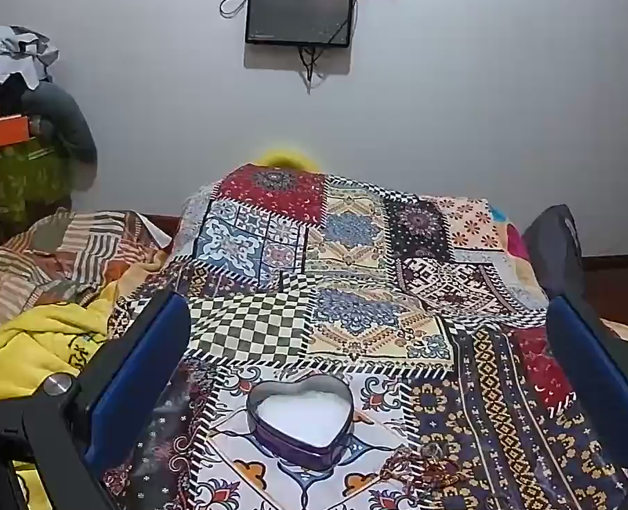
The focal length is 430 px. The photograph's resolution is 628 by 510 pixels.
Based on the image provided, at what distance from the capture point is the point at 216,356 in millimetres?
462

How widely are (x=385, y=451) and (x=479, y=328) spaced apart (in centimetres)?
22.2

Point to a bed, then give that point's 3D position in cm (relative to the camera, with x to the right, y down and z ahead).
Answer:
(256, 323), at (-6.9, 8.3, 49.9)

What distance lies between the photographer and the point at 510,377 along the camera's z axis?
0.440 meters

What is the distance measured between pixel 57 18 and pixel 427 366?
1.925 metres

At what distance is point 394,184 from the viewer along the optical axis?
5.477ft

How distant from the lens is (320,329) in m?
0.505

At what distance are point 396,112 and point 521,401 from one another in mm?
1339

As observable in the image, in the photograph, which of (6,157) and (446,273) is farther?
(6,157)

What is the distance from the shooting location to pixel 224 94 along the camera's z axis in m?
1.533

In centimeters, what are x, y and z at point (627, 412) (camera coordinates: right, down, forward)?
(6.3, 3.7, 6.7)

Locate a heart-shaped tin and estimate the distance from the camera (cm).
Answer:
(302, 420), 37.0 cm

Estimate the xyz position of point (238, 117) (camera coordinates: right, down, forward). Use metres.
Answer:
(-0.304, -0.524, 1.573)

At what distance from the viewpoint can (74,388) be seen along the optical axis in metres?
0.074

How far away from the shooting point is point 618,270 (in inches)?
70.15

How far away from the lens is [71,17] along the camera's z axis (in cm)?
139.6

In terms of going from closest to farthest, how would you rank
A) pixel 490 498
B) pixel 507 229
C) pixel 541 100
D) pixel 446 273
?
pixel 490 498 → pixel 446 273 → pixel 507 229 → pixel 541 100

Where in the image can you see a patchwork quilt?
(367, 282)

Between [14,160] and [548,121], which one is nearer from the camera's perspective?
[14,160]

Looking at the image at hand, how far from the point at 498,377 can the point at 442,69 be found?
1349 millimetres
